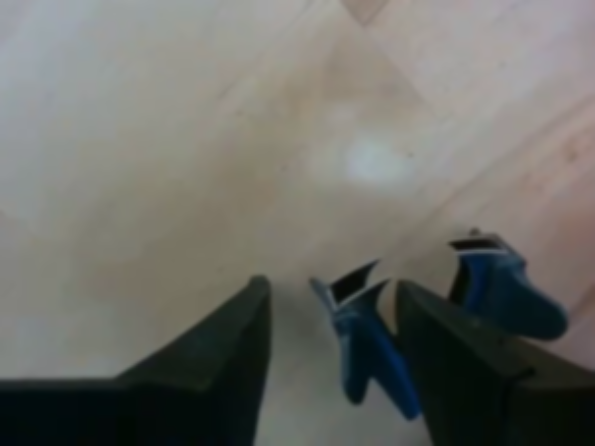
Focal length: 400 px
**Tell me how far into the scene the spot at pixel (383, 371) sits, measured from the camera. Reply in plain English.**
11.1 centimetres from the camera.

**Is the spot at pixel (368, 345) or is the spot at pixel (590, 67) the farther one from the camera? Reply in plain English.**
The spot at pixel (590, 67) is more distant.

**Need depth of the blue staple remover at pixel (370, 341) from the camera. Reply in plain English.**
The camera is 10.8 centimetres from the blue staple remover at pixel (370, 341).

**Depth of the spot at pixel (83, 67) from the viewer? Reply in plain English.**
Roughly 11.4 centimetres.

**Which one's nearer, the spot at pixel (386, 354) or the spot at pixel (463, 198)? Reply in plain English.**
The closer one is the spot at pixel (386, 354).

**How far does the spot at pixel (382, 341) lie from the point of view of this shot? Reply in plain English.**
The depth is 10.8 centimetres.

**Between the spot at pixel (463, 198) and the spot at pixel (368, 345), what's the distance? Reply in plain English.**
roughly 6.0 centimetres

